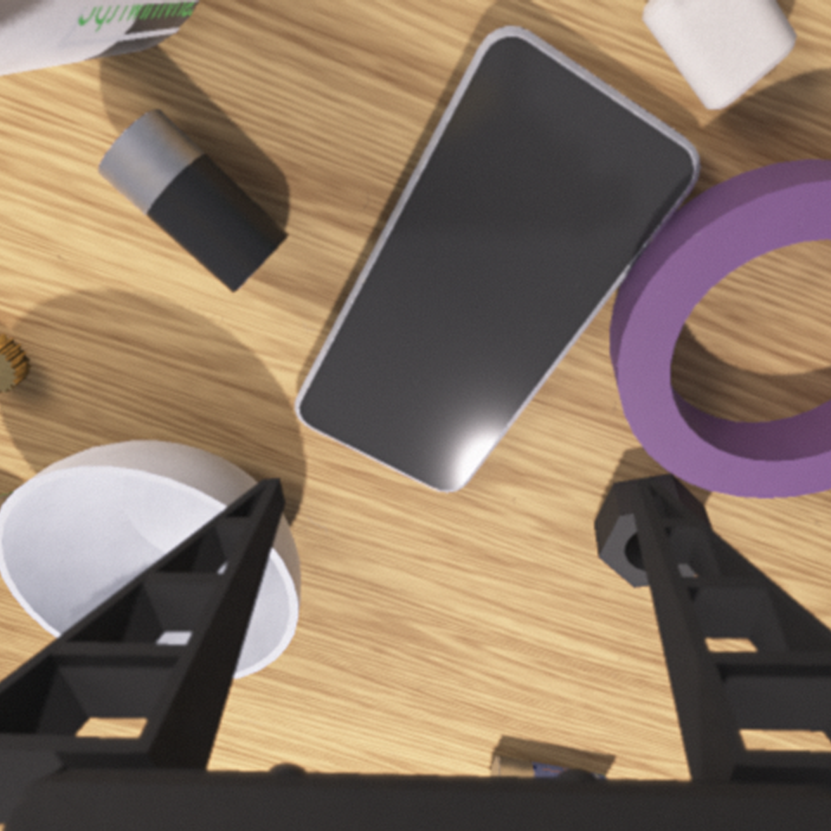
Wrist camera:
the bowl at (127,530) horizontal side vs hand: left
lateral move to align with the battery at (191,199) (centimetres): left by 7.9
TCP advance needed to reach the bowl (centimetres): 9.6
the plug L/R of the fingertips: right
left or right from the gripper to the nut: right
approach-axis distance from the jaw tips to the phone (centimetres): 9.3
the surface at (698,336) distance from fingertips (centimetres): 12.6
